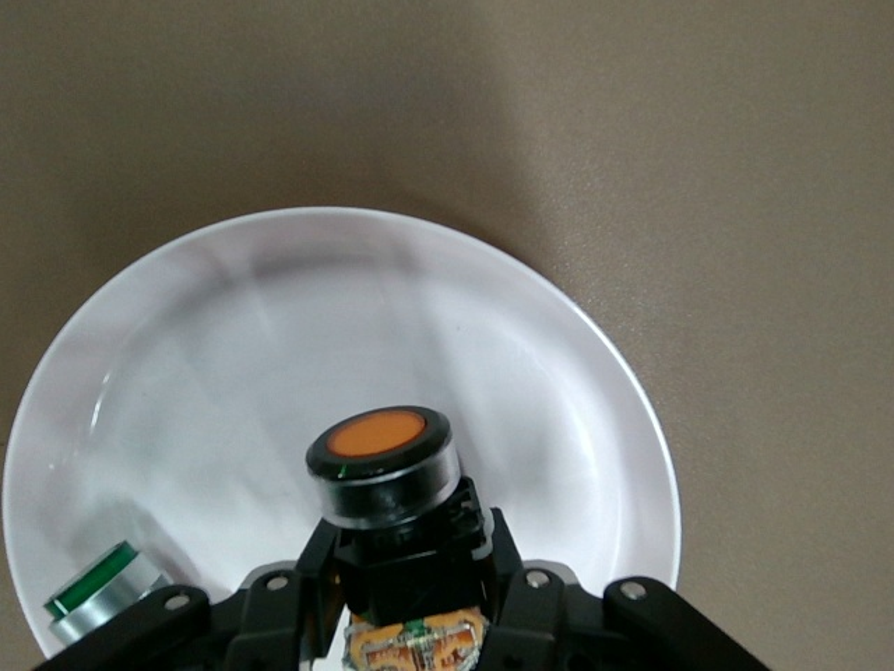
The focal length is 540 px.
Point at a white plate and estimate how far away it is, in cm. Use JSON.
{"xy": [172, 411], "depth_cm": 15.8}
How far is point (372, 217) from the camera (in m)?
0.132
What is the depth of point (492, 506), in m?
0.162
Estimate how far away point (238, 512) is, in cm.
16.4
